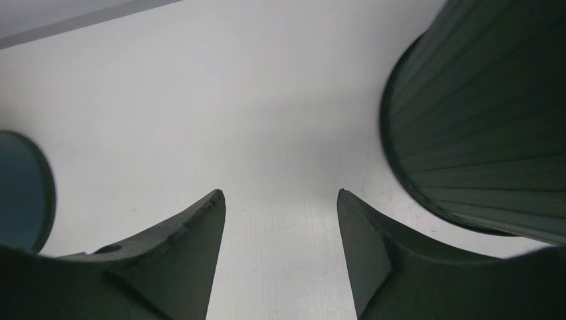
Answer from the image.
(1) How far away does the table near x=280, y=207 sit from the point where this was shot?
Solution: 36.4 cm
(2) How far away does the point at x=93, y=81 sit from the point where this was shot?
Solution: 44.8 cm
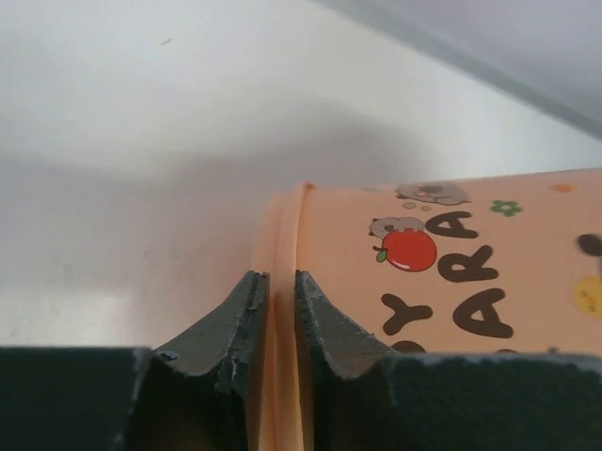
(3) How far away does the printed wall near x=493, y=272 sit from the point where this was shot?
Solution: 16.3 cm
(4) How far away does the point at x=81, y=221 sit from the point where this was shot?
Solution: 26.4 cm
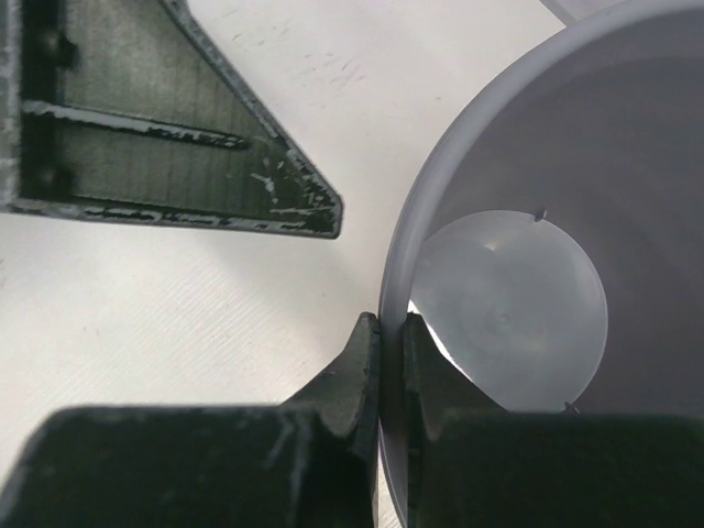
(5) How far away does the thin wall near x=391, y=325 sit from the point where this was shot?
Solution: 12.7 cm
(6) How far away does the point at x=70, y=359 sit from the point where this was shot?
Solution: 41.1 cm
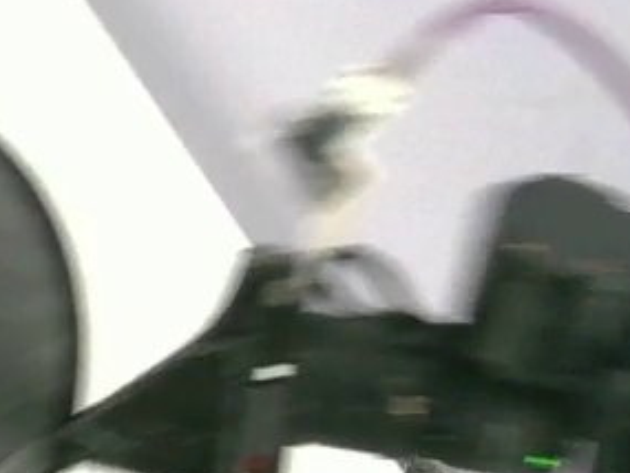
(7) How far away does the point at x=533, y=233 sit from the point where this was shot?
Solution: 36.3 cm
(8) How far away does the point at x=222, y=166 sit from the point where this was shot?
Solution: 82.3 cm
